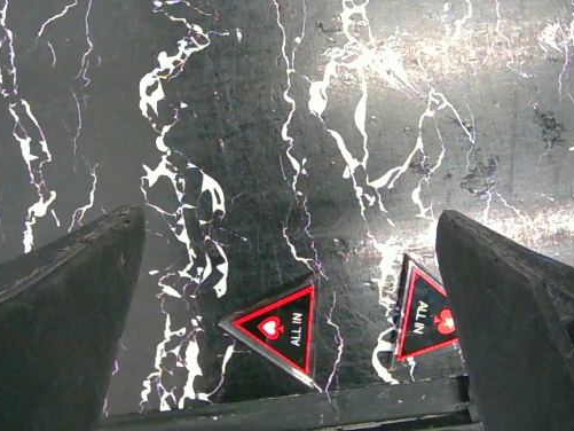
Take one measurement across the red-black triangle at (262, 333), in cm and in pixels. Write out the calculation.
Real size ≈ 5.1 cm
Opposite edges: (230, 333), (312, 333)
Apparent size = 312 - 230 = 82 px
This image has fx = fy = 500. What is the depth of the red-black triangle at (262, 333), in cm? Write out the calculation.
Distance = focal length * real size / apparent size = 500 * 5.1 / 82 = 31.1 cm
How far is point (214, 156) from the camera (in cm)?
31.4
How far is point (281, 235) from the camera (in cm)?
31.3
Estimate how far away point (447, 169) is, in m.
0.30
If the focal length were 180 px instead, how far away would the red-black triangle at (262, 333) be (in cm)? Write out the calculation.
Distance = focal length * real size / apparent size = 180 * 5.1 / 82 = 11.2 cm
